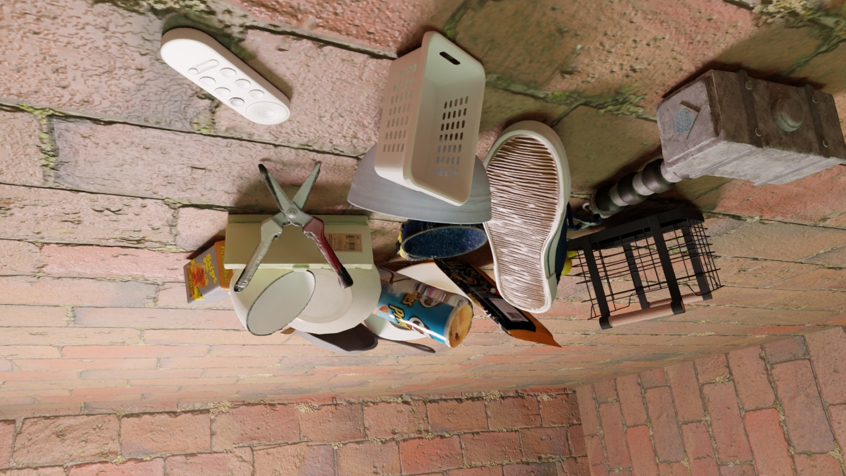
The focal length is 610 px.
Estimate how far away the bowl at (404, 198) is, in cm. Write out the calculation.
Endpoints: (352, 178), (490, 193)
Physical size: about 14.1 cm
Apparent size = sqrt((490 - 352)^2 + (193 - 178)^2) = 139 px
Distance from the camera = focal length * physical size / apparent size = 610 * 14.1 / 139 = 61.9 cm
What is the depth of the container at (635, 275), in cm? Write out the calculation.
Endpoints: (578, 283), (711, 248)
Physical size: about 20.2 cm
Apparent size = sqrt((711 - 578)^2 + (283 - 248)^2) = 138 px
Distance from the camera = focal length * physical size / apparent size = 610 * 20.2 / 138 = 89.3 cm
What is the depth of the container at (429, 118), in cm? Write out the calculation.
Endpoints: (441, 33), (417, 191)
Physical size: about 13.5 cm
Apparent size = sqrt((441 - 417)^2 + (191 - 33)^2) = 160 px
Distance from the camera = focal length * physical size / apparent size = 610 * 13.5 / 160 = 51.5 cm
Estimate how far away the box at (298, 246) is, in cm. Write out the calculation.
Endpoints: (225, 241), (371, 241)
Physical size: about 19.3 cm
Apparent size = 371 - 225 = 146 px
Distance from the camera = focal length * physical size / apparent size = 610 * 19.3 / 146 = 80.6 cm
